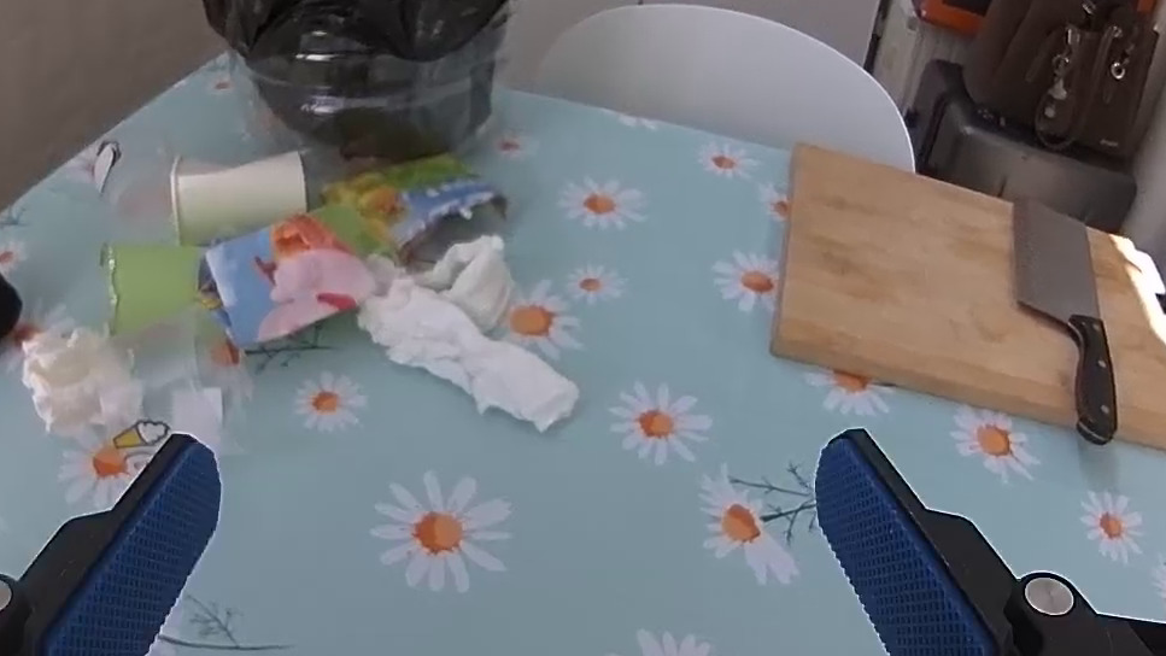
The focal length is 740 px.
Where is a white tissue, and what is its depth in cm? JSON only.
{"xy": [420, 326], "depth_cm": 40.5}
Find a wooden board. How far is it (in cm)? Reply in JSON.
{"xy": [895, 287], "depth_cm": 45.8}
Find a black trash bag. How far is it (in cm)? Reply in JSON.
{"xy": [359, 5], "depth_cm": 42.9}
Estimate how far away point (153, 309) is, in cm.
39.2
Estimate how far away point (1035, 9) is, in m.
0.833
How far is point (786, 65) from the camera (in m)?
0.672
